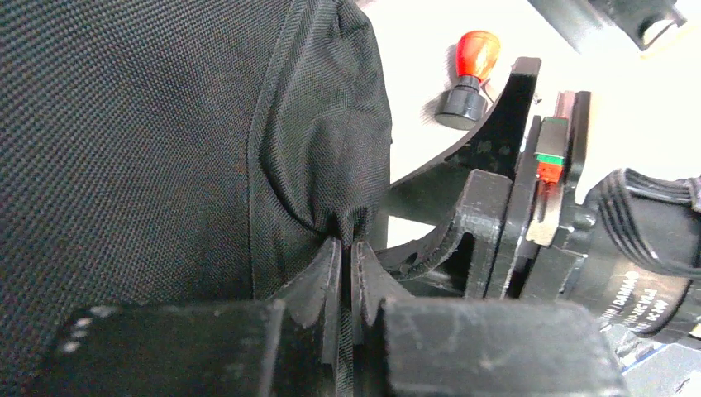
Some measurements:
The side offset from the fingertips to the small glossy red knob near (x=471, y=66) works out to 10.4 cm right.
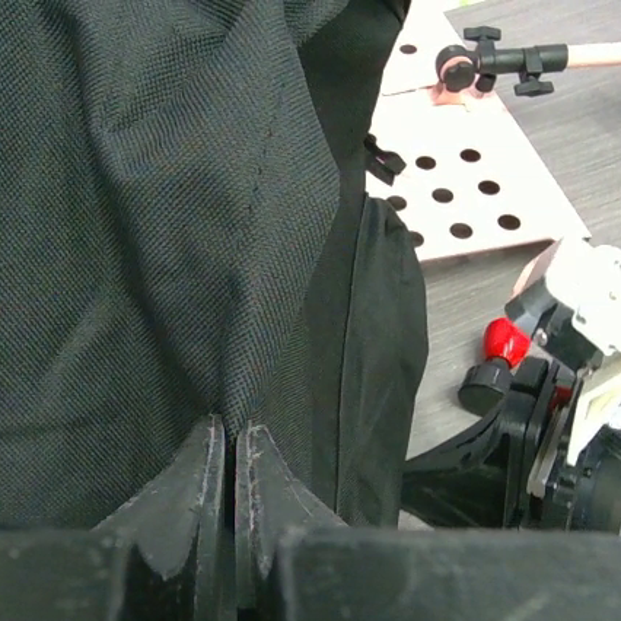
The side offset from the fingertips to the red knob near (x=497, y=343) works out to 20.6 cm right.
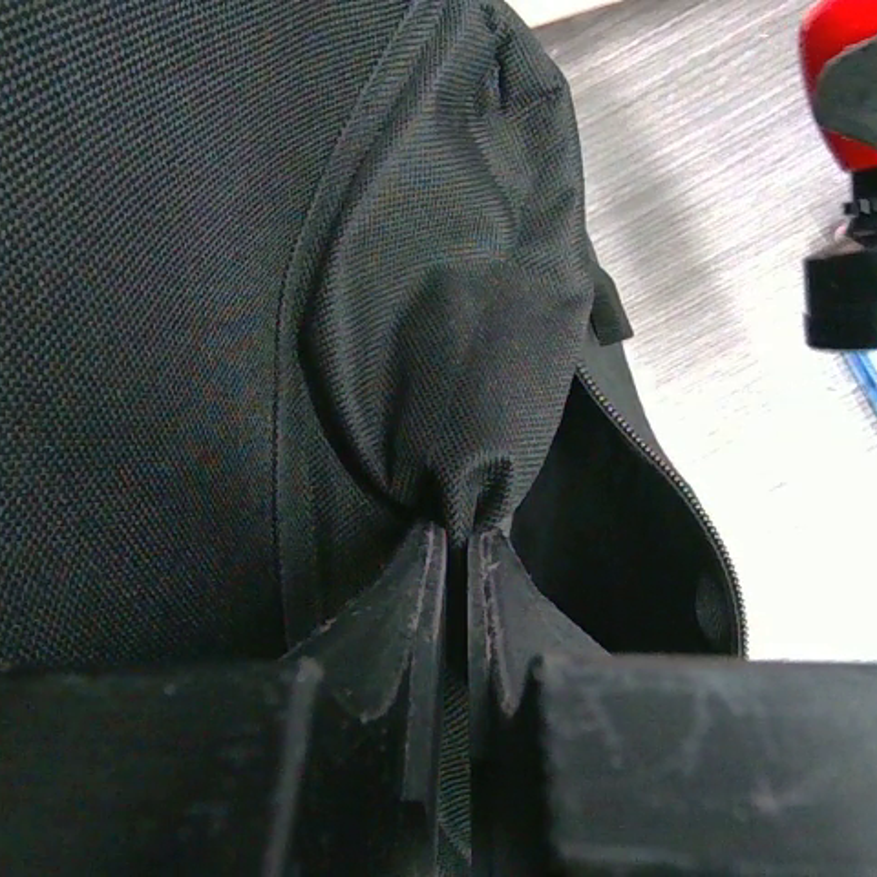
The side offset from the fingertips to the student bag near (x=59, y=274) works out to 5.0 cm left.
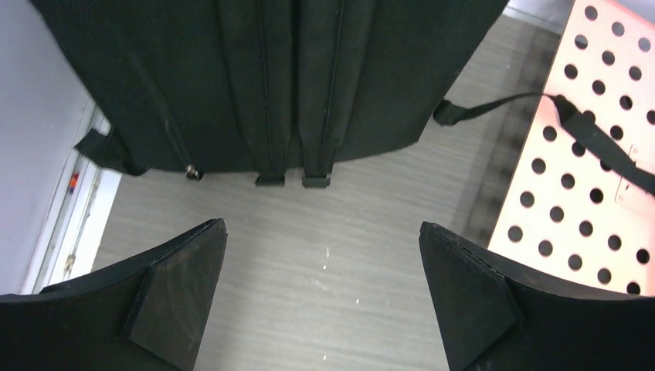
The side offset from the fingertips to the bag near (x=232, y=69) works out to 6.1 cm left.
